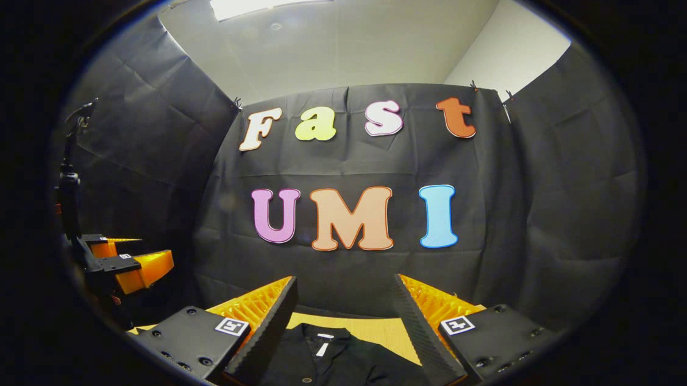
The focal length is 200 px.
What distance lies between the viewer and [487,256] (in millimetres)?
653

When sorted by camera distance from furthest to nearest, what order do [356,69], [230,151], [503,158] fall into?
[356,69], [230,151], [503,158]

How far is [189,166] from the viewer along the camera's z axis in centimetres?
88.6

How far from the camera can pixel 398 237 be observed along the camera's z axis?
0.790m

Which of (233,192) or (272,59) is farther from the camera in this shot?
(272,59)

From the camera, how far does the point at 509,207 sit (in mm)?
677

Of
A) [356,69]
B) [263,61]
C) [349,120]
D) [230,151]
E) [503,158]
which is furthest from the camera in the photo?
[356,69]

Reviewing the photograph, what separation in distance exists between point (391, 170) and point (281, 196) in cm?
54.2

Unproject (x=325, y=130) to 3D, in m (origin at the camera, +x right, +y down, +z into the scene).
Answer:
(-0.093, -0.372, 1.001)

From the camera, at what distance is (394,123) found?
93.7cm

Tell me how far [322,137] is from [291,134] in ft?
0.662

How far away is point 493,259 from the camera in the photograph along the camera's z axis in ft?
2.102

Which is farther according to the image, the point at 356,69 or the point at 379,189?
the point at 356,69

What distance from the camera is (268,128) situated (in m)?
1.111

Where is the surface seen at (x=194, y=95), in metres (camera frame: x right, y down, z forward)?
(-0.852, -0.660, 0.774)

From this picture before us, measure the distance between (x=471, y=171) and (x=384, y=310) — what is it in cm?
79.4

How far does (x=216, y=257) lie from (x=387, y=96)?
1.436m

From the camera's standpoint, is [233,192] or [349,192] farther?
[233,192]

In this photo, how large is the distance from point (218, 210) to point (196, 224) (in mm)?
235

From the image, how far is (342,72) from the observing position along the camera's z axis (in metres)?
2.034

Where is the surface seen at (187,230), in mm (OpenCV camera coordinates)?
(-941, 238, 915)

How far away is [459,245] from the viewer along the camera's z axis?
0.707 m

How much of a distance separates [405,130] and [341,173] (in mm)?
400
